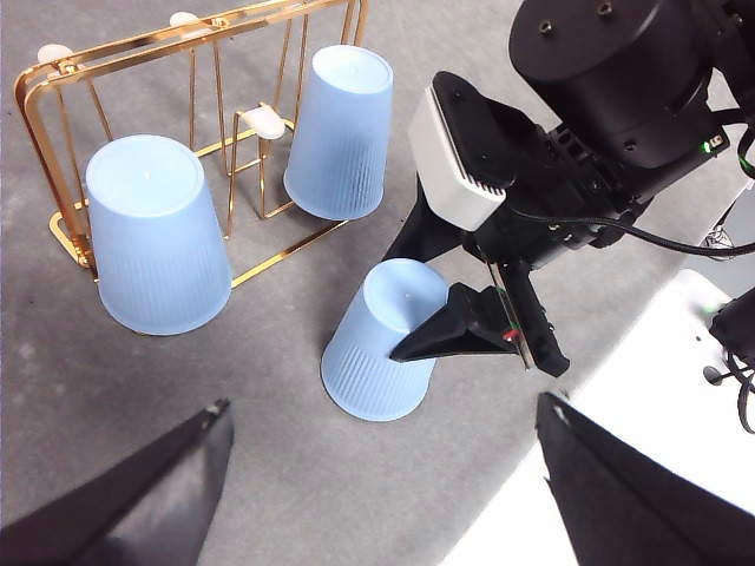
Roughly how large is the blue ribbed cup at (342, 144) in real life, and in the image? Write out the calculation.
True span ≈ 12.4 cm
Opposite edges: (326, 217), (364, 50)
Span in pixels = √((364 - 326)² + (217 - 50)²) = 171 px
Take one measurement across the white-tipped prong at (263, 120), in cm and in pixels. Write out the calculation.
True span ≈ 2.5 cm
Opposite edges: (252, 109), (280, 137)
Span in pixels = √((280 - 252)² + (137 - 109)²) = 40 px
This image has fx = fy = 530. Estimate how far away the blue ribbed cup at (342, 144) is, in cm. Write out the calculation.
Distance = focal length · true span / span in pixels = 530 · 12.4 / 171 = 38.4 cm
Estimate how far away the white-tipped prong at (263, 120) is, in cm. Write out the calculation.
Distance = focal length · true span / span in pixels = 530 · 2.5 / 40 = 33.1 cm
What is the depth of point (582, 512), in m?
0.099
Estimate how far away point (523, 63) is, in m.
0.214
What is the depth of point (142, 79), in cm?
50.7
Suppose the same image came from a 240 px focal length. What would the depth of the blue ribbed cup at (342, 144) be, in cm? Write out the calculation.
Distance = focal length · true span / span in pixels = 240 · 12.4 / 171 = 17.4 cm
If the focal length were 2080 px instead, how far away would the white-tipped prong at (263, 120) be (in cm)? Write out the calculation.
Distance = focal length · true span / span in pixels = 2080 · 2.5 / 40 = 130.0 cm
